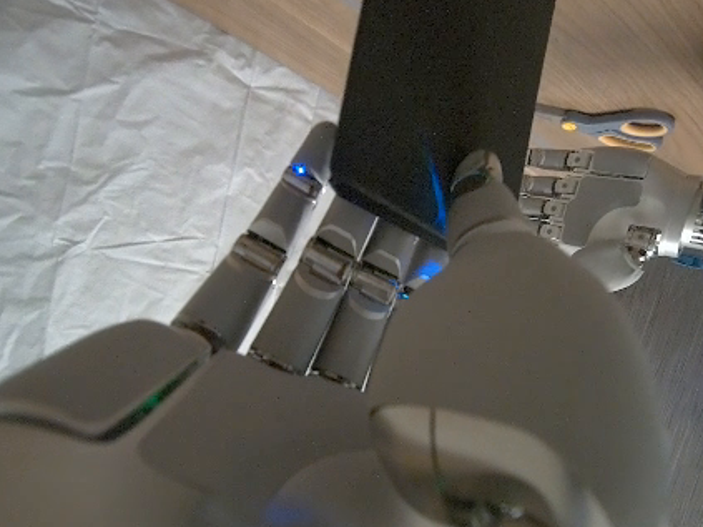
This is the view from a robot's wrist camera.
pixel column 265, row 158 camera depth	26 inches
farther from viewpoint pixel column 590, row 32 vs pixel column 112, row 27	Pixel column 112, row 27
estimated depth of pixel column 658, row 185	11 inches
range pixel column 265, row 158 to pixel column 590, row 17	20 inches
pixel column 152, row 316/pixel column 678, row 366 farther from lens	Pixel column 678, row 366
depth to pixel column 590, row 17	12 inches
